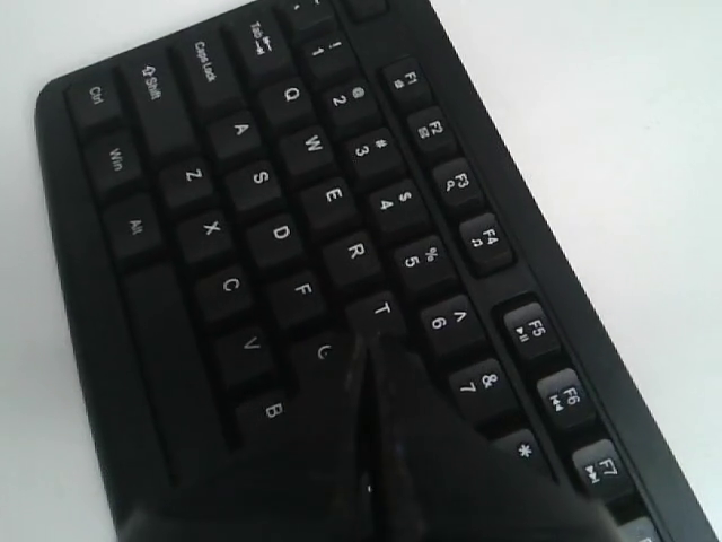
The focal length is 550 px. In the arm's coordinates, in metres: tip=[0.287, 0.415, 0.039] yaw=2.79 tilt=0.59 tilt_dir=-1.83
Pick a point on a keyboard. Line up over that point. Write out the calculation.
Keyboard: at (279, 177)
Going straight down, the gripper lands at: (370, 400)
Offset right in the image ≈ -0.029 m
Offset up in the image ≈ 0.066 m
Image right, in the arm's axes = (cos(yaw), sin(yaw)) = (cos(2.79), sin(2.79)) = (-0.939, 0.344)
Image up, in the arm's axes = (-sin(yaw), cos(yaw)) = (-0.344, -0.939)
Move = offset right × image right + offset up × image up = -0.029 × (-0.939, 0.344) + 0.066 × (-0.344, -0.939) = (0.005, -0.072) m
New position = tip + move = (0.287, 0.415) + (0.005, -0.072) = (0.292, 0.343) m
Distance to move = √(0.005² + (-0.072)²) = 0.072 m
Lined up before the move (within 0.02 m)? 0.072 ≥ 0.02, so no
